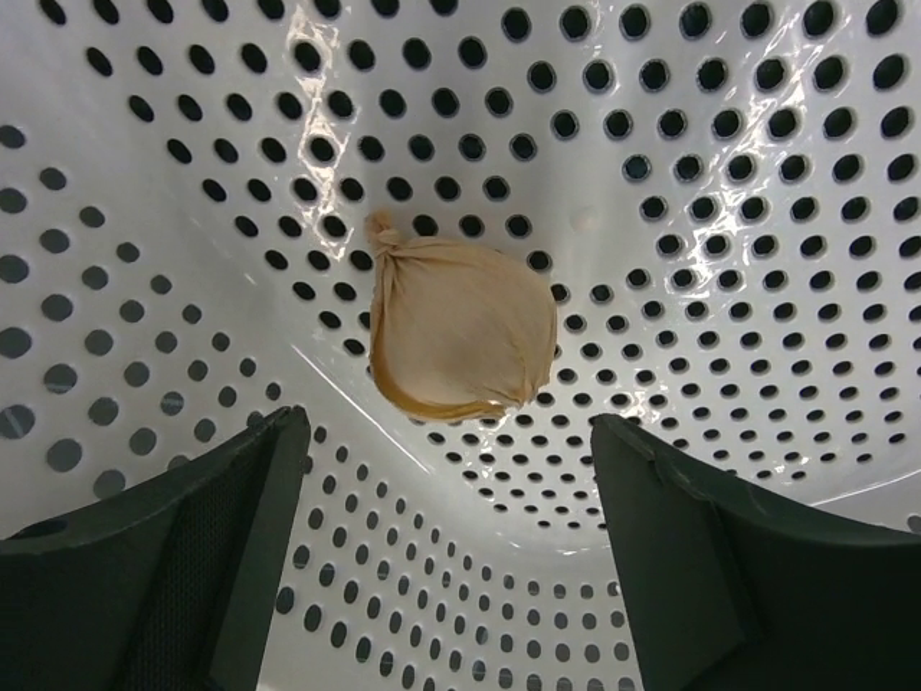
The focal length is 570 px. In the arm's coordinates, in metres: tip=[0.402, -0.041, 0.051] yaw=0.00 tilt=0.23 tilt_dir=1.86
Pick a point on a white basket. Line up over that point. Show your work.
White basket: pixel (701, 164)
Where the gripper would land: (456, 348)
Gap right in the picture ≈ 0.058 m
Gap up in the picture ≈ 0.060 m
Picture right, in the arm's axes = (cos(yaw), sin(yaw)) = (cos(0.00), sin(0.00)) = (1.000, 0.000)
Picture up, in the arm's axes = (-sin(yaw), cos(yaw)) = (0.000, 1.000)
Move = gap right × picture right + gap up × picture up = 0.058 × (1.000, 0.000) + 0.060 × (0.000, 1.000) = (0.058, 0.060) m
New position = tip + move = (0.402, -0.041) + (0.058, 0.060) = (0.460, 0.019) m
Distance to move = √(0.058² + 0.060²) = 0.083 m
Lined up already (within 0.02 m)? 0.083 ≥ 0.02, so no
